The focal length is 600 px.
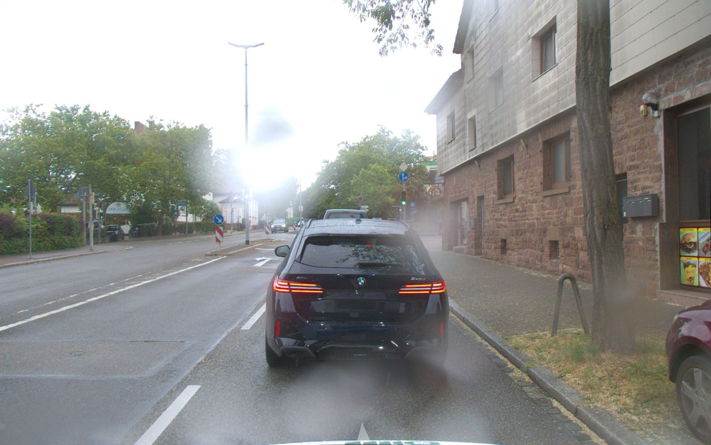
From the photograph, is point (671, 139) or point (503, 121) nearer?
point (671, 139)

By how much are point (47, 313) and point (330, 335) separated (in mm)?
6200

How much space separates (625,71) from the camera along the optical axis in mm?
10612

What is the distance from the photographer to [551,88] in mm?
13917

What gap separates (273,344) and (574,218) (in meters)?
9.88

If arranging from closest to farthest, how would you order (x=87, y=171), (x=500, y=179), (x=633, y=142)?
(x=633, y=142)
(x=500, y=179)
(x=87, y=171)

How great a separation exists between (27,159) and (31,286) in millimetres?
42569

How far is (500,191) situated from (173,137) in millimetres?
45515

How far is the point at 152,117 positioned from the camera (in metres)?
56.0

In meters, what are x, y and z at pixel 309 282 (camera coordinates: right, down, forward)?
(-0.47, 0.56, 5.47)

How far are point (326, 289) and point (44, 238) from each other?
2882 cm

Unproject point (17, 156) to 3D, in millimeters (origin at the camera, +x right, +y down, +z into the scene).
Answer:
(-28566, -4908, 49700)

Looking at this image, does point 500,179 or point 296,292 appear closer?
point 296,292

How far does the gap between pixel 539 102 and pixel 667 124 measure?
513 cm

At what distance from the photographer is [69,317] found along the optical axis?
907 cm

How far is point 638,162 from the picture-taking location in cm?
1070

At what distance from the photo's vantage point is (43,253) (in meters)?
29.2

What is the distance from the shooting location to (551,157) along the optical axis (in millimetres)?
15159

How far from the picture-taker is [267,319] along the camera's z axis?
5.41 metres

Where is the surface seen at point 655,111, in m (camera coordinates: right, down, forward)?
(4.98, -1.73, 10.13)

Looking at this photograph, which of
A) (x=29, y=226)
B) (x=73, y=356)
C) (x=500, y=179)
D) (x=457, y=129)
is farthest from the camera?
(x=29, y=226)

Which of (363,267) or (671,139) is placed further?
(671,139)

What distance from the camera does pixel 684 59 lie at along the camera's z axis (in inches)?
367
